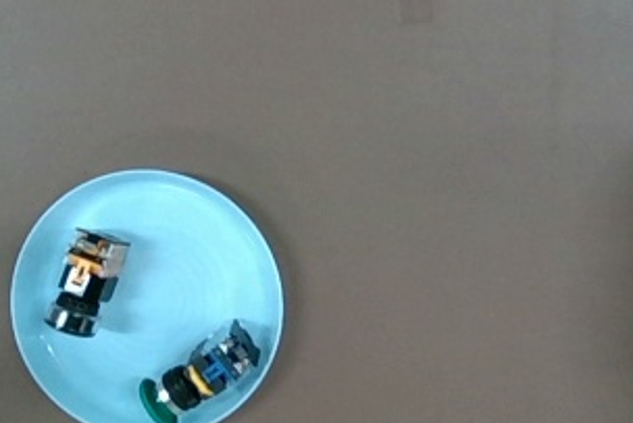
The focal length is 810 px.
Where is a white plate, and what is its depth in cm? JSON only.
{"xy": [200, 269], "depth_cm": 55.5}
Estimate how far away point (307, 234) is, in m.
0.55
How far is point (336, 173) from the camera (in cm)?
55.0
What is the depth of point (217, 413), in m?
0.54
